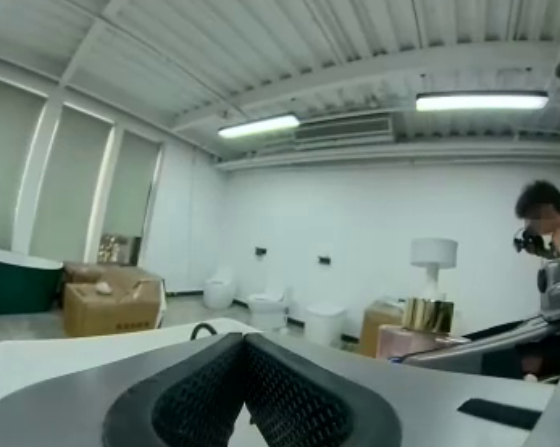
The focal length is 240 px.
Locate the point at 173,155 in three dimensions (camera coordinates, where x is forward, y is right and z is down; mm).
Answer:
(3710, -1751, -1142)

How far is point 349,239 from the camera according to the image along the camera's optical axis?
11.378ft

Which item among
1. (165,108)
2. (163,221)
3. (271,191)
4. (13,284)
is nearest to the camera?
(13,284)

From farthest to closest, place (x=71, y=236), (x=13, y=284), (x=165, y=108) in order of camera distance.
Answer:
(x=165, y=108), (x=71, y=236), (x=13, y=284)

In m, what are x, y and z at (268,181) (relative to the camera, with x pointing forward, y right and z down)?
(4.252, -0.188, -0.739)

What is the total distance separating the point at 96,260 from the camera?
2.71 metres

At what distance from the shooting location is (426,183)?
3.07 metres

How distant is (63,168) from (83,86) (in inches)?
42.68

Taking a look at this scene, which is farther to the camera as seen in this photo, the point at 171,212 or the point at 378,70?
the point at 171,212

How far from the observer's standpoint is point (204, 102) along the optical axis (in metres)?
2.90

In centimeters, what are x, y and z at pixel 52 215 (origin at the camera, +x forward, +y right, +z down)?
(224.1, -280.0, -8.5)

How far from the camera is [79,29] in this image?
142.7 centimetres

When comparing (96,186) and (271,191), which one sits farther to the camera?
(271,191)

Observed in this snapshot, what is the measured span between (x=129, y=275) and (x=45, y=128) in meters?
2.21

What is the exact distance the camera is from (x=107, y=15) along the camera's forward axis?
1241 mm

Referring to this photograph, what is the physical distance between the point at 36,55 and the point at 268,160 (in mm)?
3442

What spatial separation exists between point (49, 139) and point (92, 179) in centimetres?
78.9

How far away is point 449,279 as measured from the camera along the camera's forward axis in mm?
2787

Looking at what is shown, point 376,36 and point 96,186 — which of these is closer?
point 376,36

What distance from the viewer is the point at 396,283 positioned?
308.9 centimetres

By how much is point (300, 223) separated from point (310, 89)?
6.842 ft

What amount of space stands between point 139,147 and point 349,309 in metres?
3.89

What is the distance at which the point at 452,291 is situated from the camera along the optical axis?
2744mm
